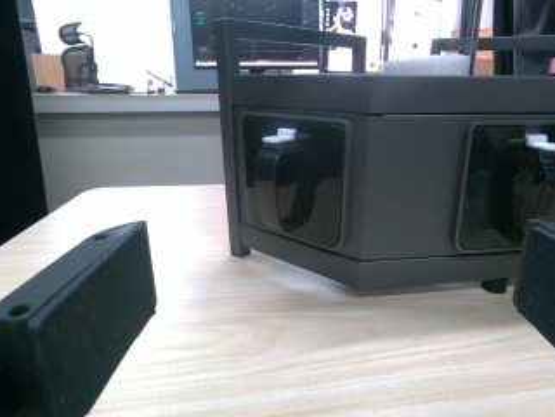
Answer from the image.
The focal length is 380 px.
Question: The spot at pixel (344, 28) vs the spot at pixel (491, 390): how much deeper into the scene is the first (meters)? Format: JSON
Answer: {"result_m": 1.60}

Question: Depth-wise, the spot at pixel (68, 105) or the spot at pixel (30, 139): which comes first? Format: JSON
Answer: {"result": "spot at pixel (30, 139)"}

Question: How far away does the spot at pixel (512, 370) sit from the point where this was shot (meters)? Format: JSON
Answer: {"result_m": 0.20}

